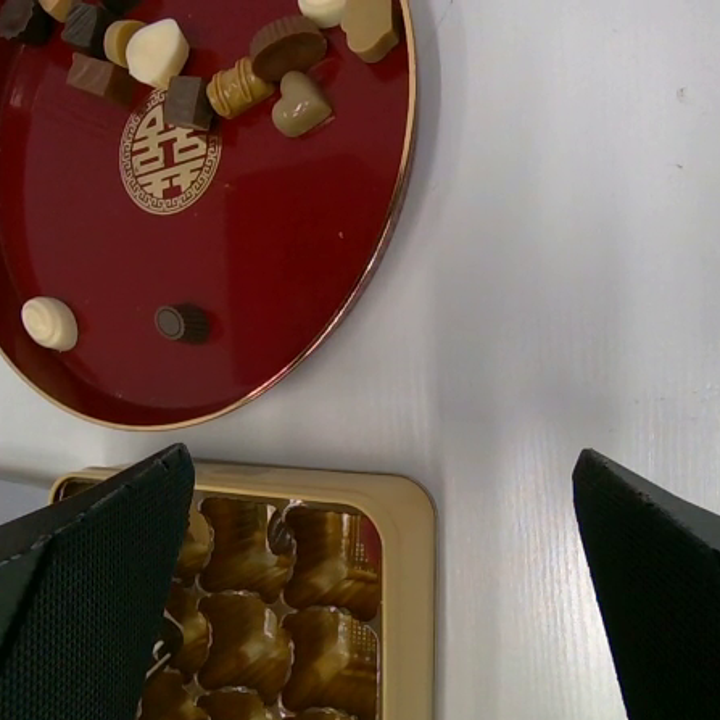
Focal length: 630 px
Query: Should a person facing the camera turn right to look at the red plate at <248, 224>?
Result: Yes
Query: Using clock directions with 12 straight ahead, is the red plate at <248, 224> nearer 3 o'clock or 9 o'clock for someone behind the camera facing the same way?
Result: 9 o'clock
